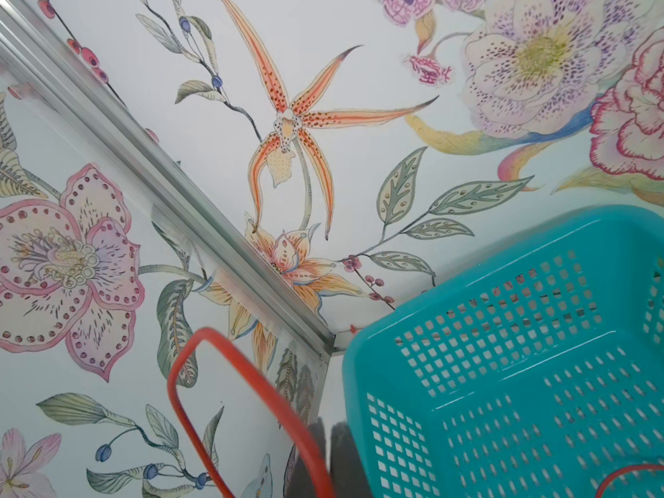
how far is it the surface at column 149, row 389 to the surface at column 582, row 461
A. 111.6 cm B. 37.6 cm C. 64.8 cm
B

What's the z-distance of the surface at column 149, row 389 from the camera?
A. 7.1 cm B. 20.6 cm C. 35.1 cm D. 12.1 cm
C

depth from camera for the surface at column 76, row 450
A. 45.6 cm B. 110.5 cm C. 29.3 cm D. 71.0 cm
C

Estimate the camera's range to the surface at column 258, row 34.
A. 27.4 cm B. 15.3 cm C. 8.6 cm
A

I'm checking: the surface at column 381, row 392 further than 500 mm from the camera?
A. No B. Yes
A

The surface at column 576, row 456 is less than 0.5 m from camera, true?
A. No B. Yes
B

